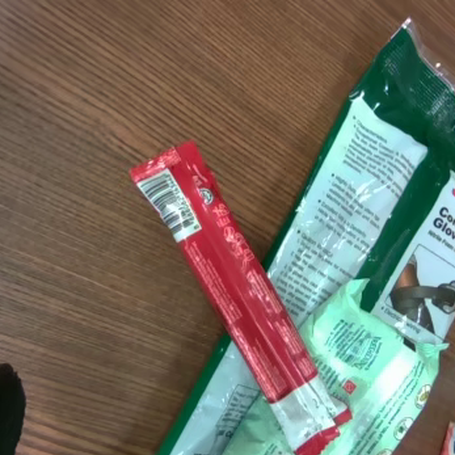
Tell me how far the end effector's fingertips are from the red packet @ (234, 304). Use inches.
about 3.7 in

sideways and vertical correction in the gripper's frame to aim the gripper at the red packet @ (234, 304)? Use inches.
0.2 in left / 1.5 in down

